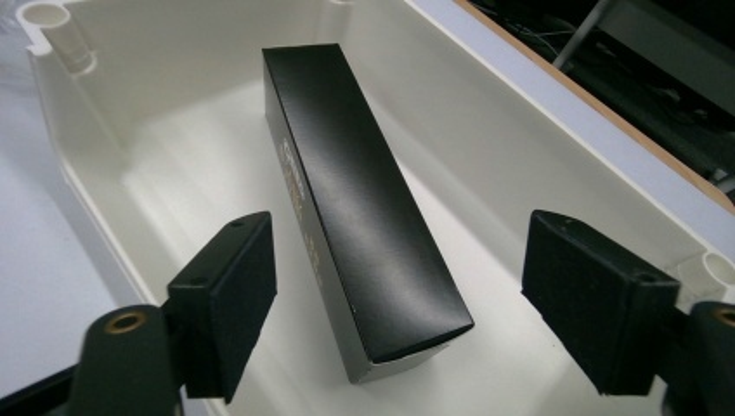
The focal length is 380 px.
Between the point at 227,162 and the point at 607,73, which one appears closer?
the point at 227,162

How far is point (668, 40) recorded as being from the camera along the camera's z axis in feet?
4.729

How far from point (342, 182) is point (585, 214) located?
143 millimetres

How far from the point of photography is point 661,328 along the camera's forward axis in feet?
0.221

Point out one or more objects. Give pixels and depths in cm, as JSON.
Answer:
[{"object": "black box", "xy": [361, 203], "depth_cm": 17.8}, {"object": "tray", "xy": [104, 163], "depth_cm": 20.6}]

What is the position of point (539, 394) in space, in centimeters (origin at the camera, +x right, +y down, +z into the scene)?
(9.5, 10.3, 20.6)

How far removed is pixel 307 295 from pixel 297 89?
0.375ft

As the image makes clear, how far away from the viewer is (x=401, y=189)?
186 mm

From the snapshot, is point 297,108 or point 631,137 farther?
point 631,137

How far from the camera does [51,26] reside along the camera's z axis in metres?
0.163

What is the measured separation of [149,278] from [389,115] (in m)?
0.197

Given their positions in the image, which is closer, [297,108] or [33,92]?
[297,108]

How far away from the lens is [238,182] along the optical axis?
0.234 meters

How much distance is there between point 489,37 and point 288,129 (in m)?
0.306

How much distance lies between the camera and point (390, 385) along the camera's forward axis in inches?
7.56

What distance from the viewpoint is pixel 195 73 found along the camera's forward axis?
0.241m

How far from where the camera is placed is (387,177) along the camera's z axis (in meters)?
0.189

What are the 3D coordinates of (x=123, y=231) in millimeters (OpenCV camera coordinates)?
(-119, 12, 184)
